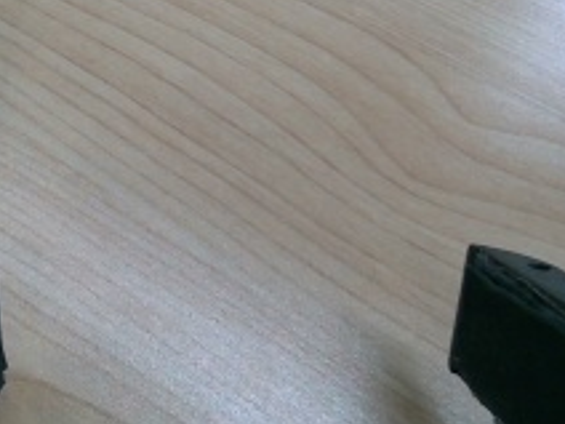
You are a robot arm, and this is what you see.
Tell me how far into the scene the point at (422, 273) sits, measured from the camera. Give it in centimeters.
13.1

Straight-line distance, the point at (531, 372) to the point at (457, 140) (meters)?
0.083

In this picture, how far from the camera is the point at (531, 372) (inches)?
3.2

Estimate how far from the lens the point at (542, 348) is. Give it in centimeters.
7.9

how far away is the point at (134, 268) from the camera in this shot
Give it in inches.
4.7

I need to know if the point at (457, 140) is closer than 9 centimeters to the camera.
no

